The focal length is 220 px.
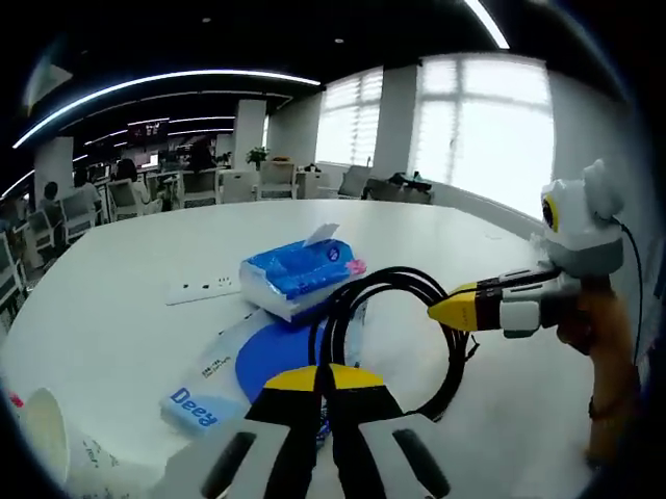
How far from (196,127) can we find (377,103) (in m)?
4.593

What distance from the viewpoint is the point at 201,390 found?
129mm

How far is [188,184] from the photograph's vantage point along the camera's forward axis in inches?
76.82

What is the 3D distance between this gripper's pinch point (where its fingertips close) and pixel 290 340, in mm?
91

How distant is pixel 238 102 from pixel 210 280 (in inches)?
244.32

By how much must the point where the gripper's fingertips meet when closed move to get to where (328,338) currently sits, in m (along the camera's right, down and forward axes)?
(0.002, -0.001, 0.016)

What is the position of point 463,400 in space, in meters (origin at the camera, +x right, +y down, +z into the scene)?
(0.134, 0.137, 0.159)

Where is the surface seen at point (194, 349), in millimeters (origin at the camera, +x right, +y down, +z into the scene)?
(-141, 89, 185)

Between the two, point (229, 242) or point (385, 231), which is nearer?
point (229, 242)

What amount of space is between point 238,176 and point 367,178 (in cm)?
165.7

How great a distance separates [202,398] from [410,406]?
6.87 inches

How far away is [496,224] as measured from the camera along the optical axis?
5.205 feet

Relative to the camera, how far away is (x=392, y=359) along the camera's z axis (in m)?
0.213

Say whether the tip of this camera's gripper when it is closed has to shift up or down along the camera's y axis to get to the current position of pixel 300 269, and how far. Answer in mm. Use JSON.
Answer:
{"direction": "up", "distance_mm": 44}

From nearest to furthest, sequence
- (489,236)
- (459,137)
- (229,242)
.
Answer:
1. (229,242)
2. (489,236)
3. (459,137)

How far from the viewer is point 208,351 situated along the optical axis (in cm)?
16.7

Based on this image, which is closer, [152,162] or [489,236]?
[489,236]

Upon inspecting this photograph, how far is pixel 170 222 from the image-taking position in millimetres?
536

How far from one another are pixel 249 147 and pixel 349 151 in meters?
3.036

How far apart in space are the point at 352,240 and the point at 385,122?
2.991 metres

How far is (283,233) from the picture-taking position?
525 mm

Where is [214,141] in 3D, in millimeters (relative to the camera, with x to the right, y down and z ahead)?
(-3088, -3284, 4680)

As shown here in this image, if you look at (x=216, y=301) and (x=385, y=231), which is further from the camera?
(x=385, y=231)

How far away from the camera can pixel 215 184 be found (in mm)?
2110

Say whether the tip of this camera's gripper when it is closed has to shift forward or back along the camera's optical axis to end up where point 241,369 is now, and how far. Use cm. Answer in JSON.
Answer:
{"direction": "forward", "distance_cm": 3.8}

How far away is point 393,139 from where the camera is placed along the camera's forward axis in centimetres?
257.5

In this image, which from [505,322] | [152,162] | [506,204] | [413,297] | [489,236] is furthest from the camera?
[152,162]
